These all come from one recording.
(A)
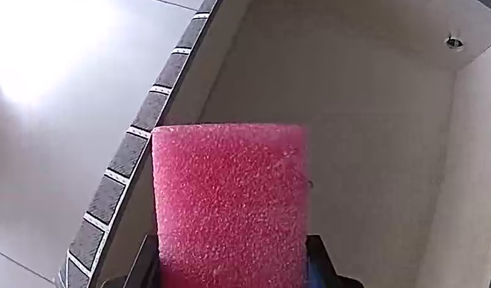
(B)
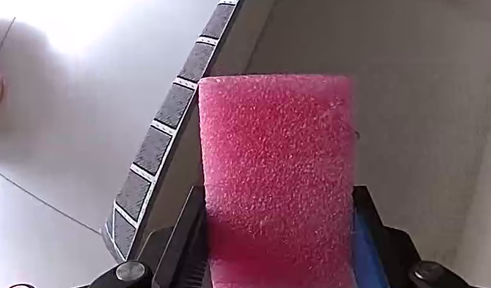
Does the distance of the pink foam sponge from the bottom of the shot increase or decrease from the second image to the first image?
decrease

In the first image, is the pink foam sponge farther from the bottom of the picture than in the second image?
no

